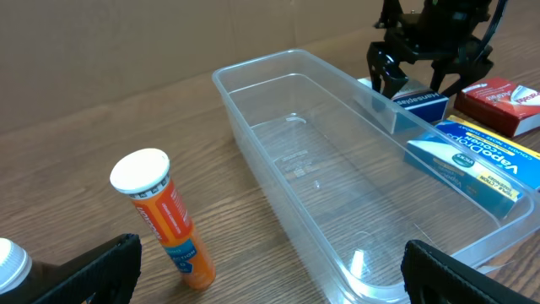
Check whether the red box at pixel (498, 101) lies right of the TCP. Yep.
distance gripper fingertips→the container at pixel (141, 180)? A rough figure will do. Roughly 4 in.
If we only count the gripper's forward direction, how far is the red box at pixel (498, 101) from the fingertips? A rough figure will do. Roughly 11 in.
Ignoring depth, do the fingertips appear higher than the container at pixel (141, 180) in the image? Nope.
